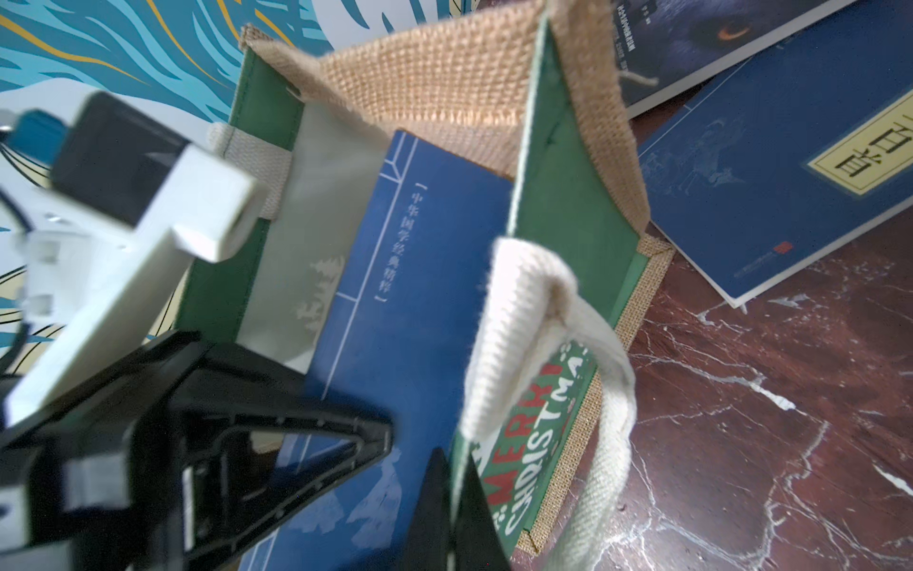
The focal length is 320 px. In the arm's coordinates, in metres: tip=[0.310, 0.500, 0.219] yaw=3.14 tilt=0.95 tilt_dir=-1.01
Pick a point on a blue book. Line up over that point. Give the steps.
Blue book: pixel (404, 297)
Where the gripper would land: (556, 430)
Error right in the image: about -0.027 m
Error up in the image: about 0.053 m
Image right, in the arm's axes = (cos(yaw), sin(yaw)) = (cos(3.14), sin(3.14)) = (-1.000, 0.002)
Image up, in the arm's axes = (-sin(yaw), cos(yaw)) = (-0.002, -1.000)
Move = error right * image right + error up * image up = -0.027 * (-1.000, 0.002) + 0.053 * (-0.002, -1.000) = (0.027, -0.053) m
New position = tip + move = (0.310, 0.500) + (0.027, -0.053) = (0.337, 0.447) m
Distance to move = sqrt(0.027^2 + (-0.053)^2) = 0.059 m
Already lined up (within 0.02 m)? 0.059 >= 0.02, so no
